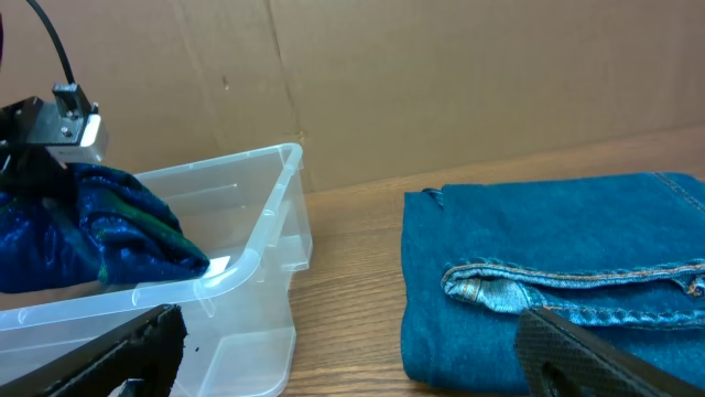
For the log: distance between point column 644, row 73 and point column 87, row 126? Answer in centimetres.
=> 74.1 cm.
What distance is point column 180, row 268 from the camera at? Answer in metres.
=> 0.380 m.
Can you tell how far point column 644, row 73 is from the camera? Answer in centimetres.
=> 54.6 cm.
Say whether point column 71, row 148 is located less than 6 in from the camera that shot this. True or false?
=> False.
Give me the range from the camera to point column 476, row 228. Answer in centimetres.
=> 32.5 cm.
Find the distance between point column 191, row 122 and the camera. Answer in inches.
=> 23.8 in.
